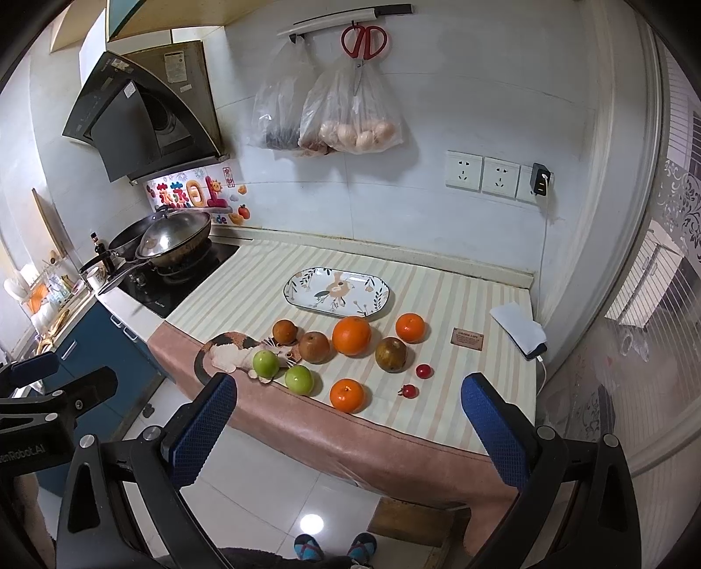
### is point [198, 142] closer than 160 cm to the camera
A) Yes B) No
A

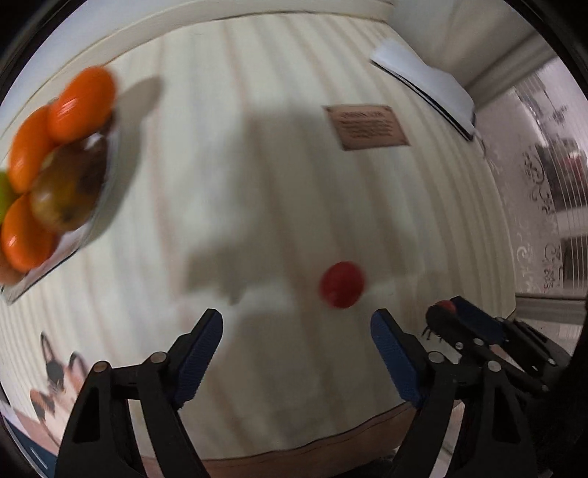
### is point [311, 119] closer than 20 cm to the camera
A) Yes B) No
A

